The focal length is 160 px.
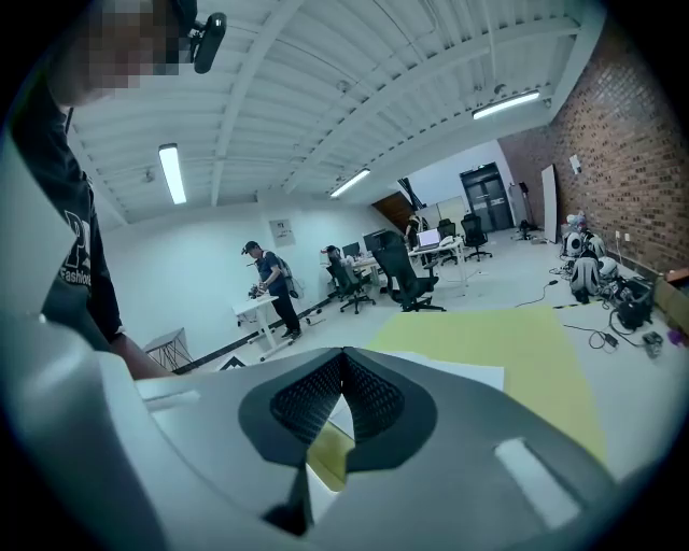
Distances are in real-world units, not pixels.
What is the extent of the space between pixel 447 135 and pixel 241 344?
19.028ft

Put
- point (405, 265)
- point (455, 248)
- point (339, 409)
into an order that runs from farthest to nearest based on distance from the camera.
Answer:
point (455, 248) → point (405, 265) → point (339, 409)

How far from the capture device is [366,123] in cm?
205.5

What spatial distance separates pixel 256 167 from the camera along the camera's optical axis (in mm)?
2338

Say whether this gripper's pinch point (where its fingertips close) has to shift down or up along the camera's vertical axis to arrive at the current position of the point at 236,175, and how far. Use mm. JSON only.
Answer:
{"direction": "up", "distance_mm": 1705}

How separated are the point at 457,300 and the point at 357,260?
6.248ft

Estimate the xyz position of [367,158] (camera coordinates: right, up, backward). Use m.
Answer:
(0.494, 2.483, -3.225)

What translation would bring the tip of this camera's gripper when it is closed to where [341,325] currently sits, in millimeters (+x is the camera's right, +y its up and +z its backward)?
(-51, -817, -2352)

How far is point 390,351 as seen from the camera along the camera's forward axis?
47.5 cm

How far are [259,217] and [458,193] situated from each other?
5400mm

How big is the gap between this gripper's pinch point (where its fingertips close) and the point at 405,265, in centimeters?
169.2

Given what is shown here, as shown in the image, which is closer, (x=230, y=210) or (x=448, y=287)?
(x=448, y=287)

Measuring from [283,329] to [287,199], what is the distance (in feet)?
9.413

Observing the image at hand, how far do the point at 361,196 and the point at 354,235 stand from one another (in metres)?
1.135

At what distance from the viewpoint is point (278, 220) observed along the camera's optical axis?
10.858 feet

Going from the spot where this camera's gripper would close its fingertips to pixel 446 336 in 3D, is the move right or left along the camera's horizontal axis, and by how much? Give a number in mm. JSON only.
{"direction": "right", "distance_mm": 319}

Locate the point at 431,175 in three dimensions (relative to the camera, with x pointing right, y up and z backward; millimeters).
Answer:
(2596, 2847, -4225)

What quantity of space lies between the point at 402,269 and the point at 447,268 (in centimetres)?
243.1

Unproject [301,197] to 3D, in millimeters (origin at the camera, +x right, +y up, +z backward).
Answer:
(-1097, 1823, -3846)

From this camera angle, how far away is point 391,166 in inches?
137.09

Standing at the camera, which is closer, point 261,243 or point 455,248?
point 455,248

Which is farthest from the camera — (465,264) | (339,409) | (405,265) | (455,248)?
(465,264)

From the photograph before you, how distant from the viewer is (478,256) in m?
3.187

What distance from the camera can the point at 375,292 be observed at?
11.716 feet

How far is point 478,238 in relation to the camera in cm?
323.0

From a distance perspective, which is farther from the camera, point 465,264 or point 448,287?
point 465,264

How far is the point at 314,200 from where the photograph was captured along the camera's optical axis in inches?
161.67
